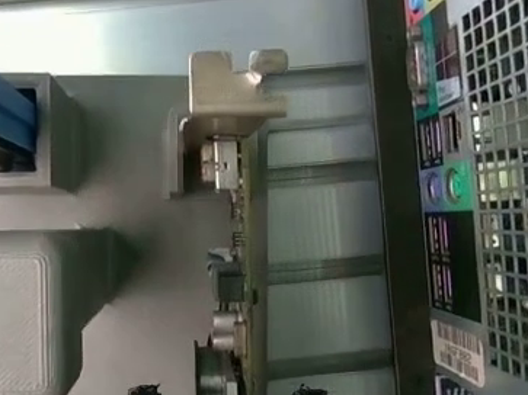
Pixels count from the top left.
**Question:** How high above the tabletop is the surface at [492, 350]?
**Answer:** 60 mm

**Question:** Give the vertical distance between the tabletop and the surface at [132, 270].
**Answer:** 0 mm

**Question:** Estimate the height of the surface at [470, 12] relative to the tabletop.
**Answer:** 64 mm

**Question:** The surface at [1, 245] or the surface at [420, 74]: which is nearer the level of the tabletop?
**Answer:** The surface at [420, 74]

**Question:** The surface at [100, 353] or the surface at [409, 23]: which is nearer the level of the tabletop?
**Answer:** The surface at [100, 353]

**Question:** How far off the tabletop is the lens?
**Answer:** 233 mm

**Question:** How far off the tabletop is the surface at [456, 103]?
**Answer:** 50 mm

